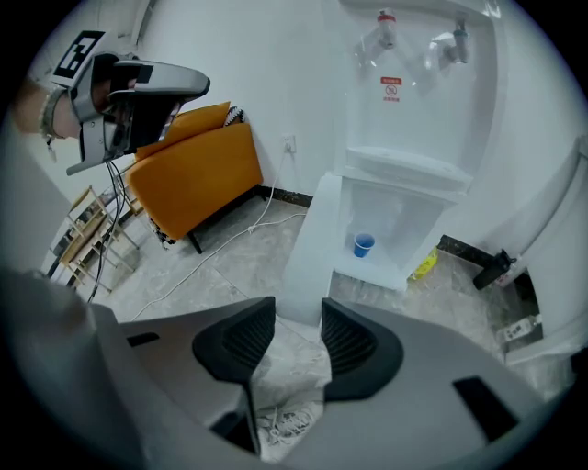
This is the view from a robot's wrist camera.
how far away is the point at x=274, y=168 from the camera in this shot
812 millimetres
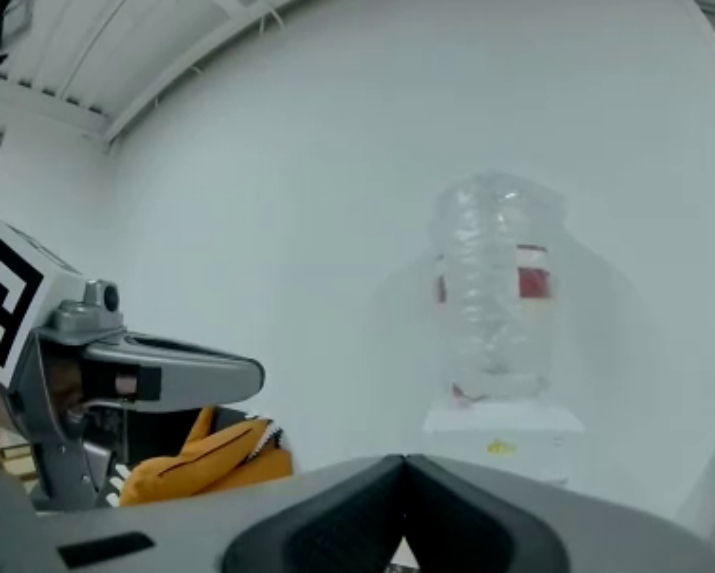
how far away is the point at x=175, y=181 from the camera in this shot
1579 millimetres
